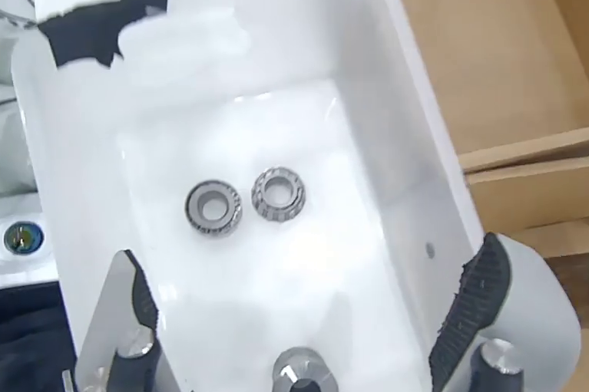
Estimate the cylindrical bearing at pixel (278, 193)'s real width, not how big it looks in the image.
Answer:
~0.037m
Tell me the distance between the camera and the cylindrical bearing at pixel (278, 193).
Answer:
~0.259m
